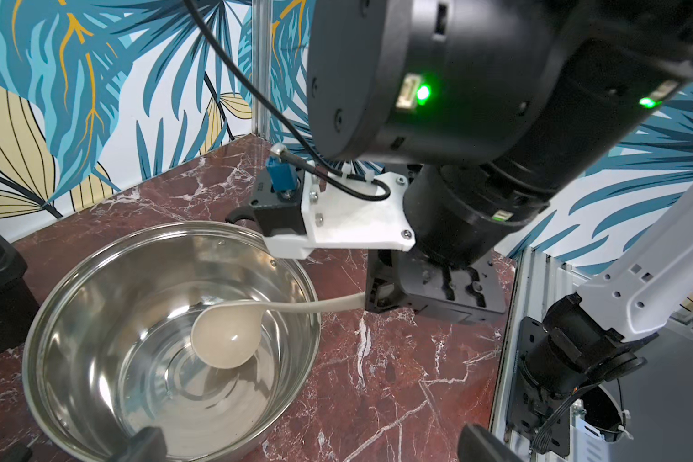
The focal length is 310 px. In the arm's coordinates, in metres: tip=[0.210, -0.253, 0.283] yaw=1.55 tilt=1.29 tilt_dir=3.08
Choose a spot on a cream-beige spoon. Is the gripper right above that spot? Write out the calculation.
Cream-beige spoon: at (224, 336)
Going straight down, the gripper lands: below the image
Gap right in the image ≈ -0.070 m
Gap up in the image ≈ 0.178 m
Image right, in the arm's axes = (cos(yaw), sin(yaw)) = (cos(1.55), sin(1.55)) = (0.021, 1.000)
Image up, in the arm's axes = (-sin(yaw), cos(yaw)) = (-1.000, 0.021)
Move = gap right * image right + gap up * image up = -0.070 * (0.021, 1.000) + 0.178 * (-1.000, 0.021) = (-0.179, -0.066) m
Goal = tip + move = (0.210, -0.253) + (-0.179, -0.066) = (0.031, -0.319) m
Distance to move = sqrt((-0.179)^2 + (-0.066)^2) = 0.191 m
Lined up (within 0.02 m)? 0.191 >= 0.02, so no
